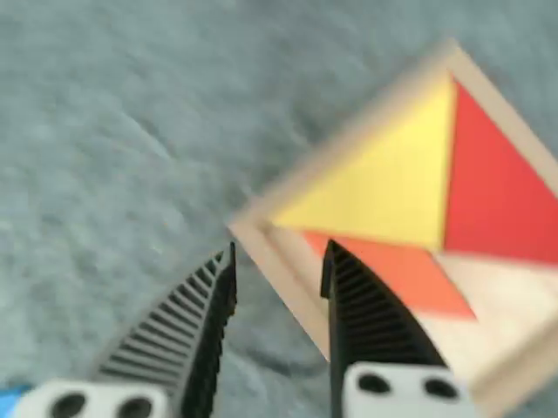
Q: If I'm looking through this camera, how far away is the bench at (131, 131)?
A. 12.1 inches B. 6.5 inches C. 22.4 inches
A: B
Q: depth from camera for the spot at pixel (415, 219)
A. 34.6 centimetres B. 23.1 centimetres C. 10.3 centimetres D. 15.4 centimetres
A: D
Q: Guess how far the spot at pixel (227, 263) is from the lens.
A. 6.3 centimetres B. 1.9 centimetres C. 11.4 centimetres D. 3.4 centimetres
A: C
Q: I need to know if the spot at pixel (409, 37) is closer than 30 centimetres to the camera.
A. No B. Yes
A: B
